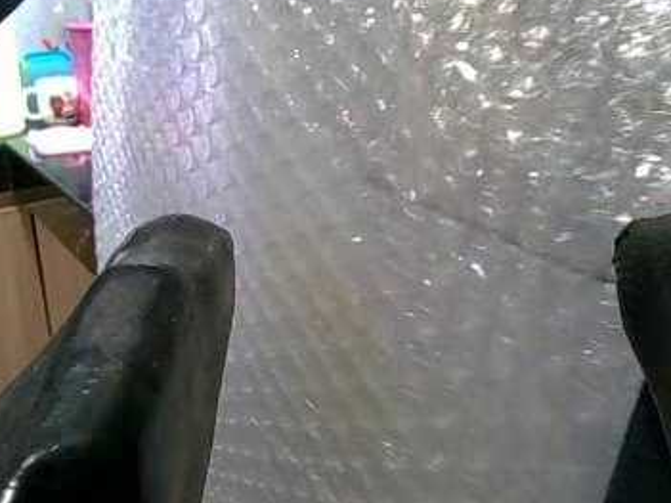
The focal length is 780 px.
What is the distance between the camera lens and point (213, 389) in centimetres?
8.3

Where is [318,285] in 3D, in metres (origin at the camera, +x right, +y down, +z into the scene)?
(-0.004, 0.007, 0.162)

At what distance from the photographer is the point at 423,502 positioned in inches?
5.93

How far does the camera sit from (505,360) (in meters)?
0.130

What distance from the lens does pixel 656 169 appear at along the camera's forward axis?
10.9cm

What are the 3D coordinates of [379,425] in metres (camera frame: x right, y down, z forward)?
(0.009, 0.035, 0.155)

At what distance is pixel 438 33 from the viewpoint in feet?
0.424

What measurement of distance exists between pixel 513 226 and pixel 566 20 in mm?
32

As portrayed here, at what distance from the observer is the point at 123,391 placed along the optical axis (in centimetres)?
6.0

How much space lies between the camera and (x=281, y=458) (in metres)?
0.182

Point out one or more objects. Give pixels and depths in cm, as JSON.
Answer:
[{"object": "bubble wrap", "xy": [404, 131], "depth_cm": 13.8}]

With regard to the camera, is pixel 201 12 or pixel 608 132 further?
pixel 201 12

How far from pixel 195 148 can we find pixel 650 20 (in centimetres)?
11.8

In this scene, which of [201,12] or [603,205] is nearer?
[603,205]

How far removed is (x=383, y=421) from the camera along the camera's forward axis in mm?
154

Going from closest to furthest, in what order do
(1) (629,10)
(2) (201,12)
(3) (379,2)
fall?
(1) (629,10), (3) (379,2), (2) (201,12)

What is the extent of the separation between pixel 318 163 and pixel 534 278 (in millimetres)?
53

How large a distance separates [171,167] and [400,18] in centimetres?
9.2
